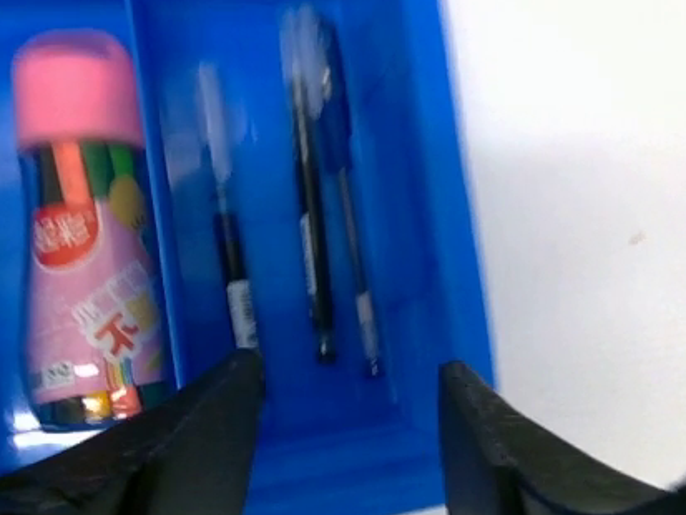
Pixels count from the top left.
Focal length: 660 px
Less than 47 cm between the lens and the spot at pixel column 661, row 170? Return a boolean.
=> True
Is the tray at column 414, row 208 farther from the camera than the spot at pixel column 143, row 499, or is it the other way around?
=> tray at column 414, row 208
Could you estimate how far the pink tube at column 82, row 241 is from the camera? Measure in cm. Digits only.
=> 21.1
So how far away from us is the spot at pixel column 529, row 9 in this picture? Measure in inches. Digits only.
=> 11.7
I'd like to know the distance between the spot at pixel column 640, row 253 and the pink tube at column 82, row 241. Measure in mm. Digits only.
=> 235
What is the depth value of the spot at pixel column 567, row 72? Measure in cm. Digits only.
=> 29.7
